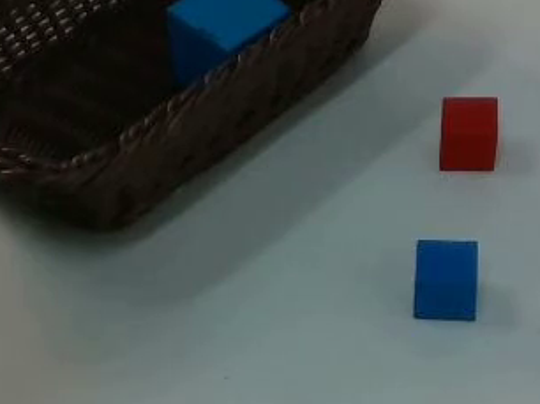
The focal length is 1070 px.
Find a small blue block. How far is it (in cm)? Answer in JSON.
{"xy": [447, 263], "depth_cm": 49.9}
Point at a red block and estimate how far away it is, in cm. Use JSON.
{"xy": [472, 119], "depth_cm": 56.7}
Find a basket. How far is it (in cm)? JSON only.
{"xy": [36, 71], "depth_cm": 65.1}
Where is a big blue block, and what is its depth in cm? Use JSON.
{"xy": [225, 16], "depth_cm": 58.4}
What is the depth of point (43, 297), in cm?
54.3
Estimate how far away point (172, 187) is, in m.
0.574
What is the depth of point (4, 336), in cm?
52.7
